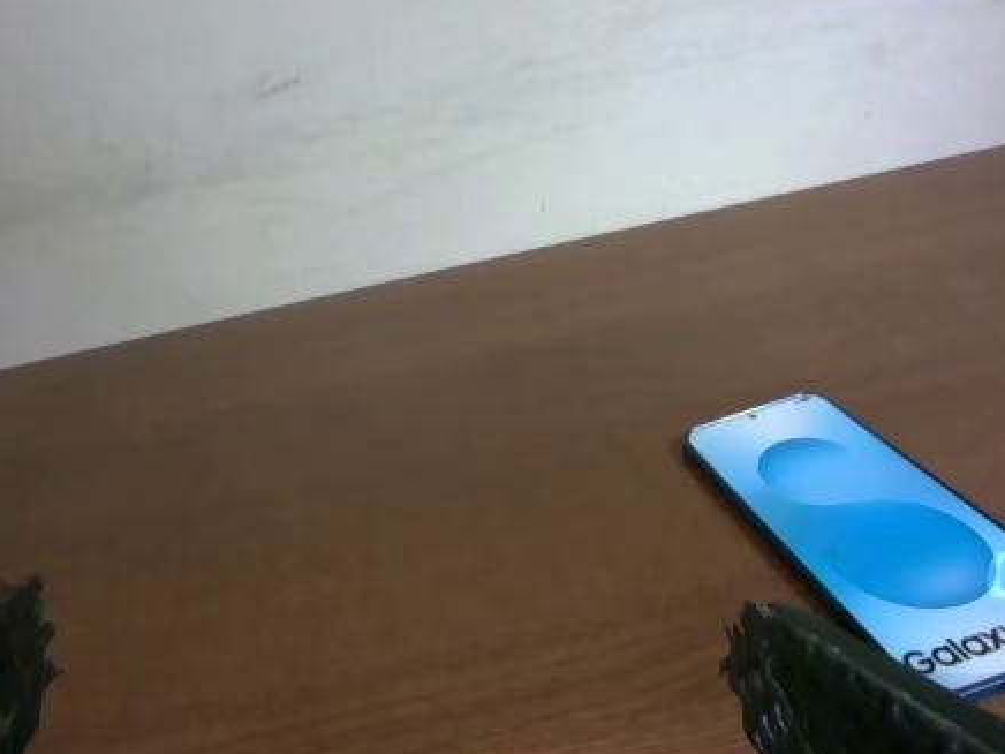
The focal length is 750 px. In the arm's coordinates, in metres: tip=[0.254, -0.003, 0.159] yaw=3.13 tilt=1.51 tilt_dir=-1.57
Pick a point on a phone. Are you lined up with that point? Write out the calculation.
Phone: at (927, 577)
Going straight down, the gripper lands: below the picture
Gap right in the picture ≈ 0.161 m
Gap up in the picture ≈ 0.136 m
Picture right, in the arm's axes = (cos(yaw), sin(yaw)) = (cos(3.13), sin(3.13)) = (-1.000, 0.012)
Picture up, in the arm's axes = (-sin(yaw), cos(yaw)) = (-0.012, -1.000)
Move = gap right × picture right + gap up × picture up = 0.161 × (-1.000, 0.012) + 0.136 × (-0.012, -1.000) = (-0.163, -0.134) m
Goal = tip + move = (0.254, -0.003) + (-0.163, -0.134) = (0.091, -0.137) m
Length of the move = √((-0.163)² + (-0.134)²) = 0.211 m
Lined up (within 0.02 m)? 0.211 ≥ 0.02, so no
